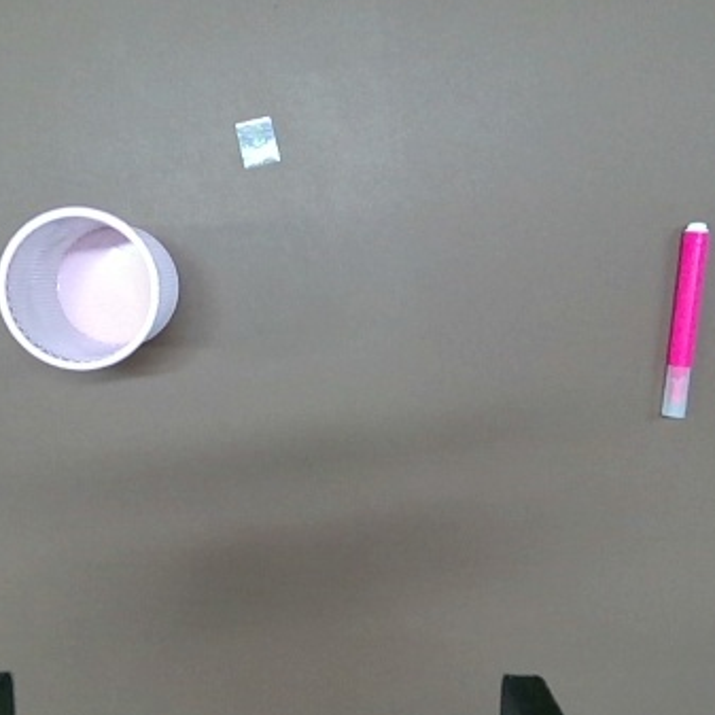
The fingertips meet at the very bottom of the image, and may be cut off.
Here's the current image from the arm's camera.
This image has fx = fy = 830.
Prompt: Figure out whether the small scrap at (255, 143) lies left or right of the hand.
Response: left

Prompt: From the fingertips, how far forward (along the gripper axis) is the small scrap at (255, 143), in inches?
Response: 15.3

